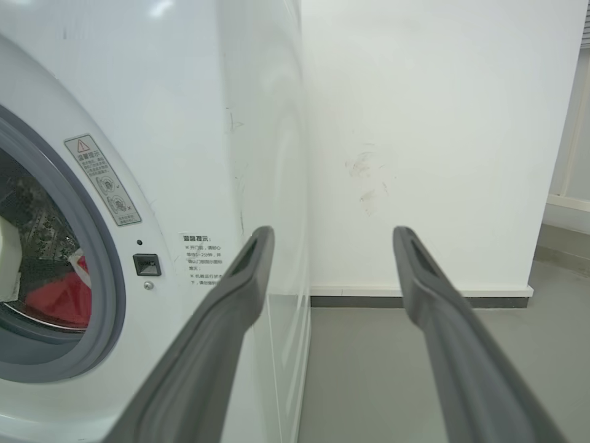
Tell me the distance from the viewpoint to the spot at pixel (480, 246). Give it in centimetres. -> It's about 83.7 centimetres away.
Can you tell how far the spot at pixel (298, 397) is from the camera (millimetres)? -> It's 615 millimetres away.
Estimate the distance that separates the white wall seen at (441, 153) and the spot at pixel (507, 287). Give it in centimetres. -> Approximately 47.5 centimetres.
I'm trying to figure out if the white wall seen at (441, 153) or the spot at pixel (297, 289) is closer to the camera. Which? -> The spot at pixel (297, 289).
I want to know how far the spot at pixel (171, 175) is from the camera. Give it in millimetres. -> It's 242 millimetres away.
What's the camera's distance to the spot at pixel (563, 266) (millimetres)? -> Somewhere near 1084 millimetres.
